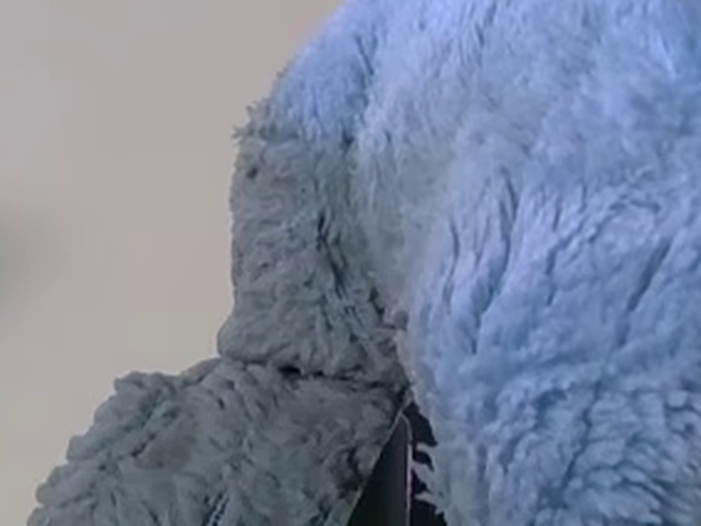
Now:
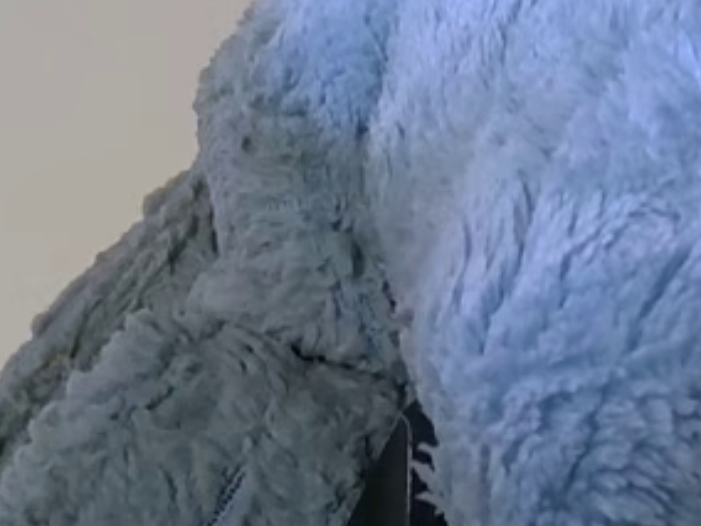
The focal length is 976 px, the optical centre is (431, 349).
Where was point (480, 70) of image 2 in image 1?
moved
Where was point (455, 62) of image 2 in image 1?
moved
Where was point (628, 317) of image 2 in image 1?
moved
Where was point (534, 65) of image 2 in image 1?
moved
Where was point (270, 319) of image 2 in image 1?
moved
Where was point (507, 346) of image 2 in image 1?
moved
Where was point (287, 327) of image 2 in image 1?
moved
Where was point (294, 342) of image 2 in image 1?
moved
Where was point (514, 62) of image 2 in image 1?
moved
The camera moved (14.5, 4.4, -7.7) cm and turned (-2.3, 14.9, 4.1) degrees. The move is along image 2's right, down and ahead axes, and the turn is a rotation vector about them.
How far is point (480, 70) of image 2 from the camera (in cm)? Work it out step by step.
Match in image 1: it moved, so can't triangulate
Depth ≈ 9.3 cm
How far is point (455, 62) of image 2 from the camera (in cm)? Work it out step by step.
Match in image 1: it moved, so can't triangulate
Depth ≈ 9.4 cm
